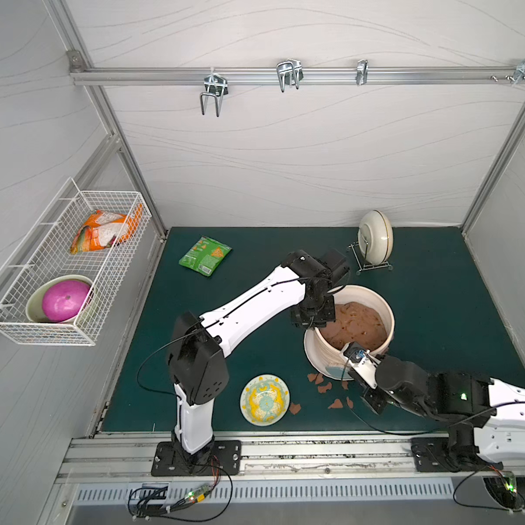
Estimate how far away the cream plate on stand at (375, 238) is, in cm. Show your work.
Edges: (375, 210), (375, 265)
Physical size ≈ 17.7 cm
Size in the image = 265 − 210 = 55 px
Focal length ≈ 320 px
Depth = focal length × physical size ÷ size in the image = 320 × 17.7 ÷ 55 = 103.0 cm
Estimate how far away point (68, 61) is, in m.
0.78
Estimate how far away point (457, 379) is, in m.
0.52
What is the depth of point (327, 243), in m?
1.16
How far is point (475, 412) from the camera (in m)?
0.48
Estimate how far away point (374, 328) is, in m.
0.85
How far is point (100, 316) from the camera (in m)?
0.62
